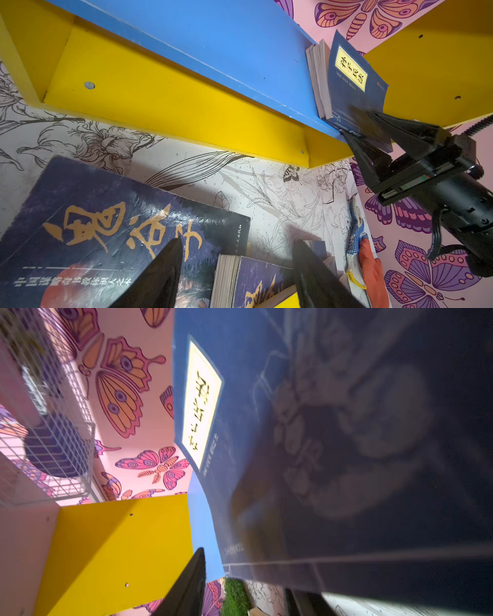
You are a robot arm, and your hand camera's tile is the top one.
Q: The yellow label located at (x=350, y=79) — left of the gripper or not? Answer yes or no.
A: No
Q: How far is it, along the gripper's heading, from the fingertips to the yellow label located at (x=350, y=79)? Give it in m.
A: Approx. 0.225 metres
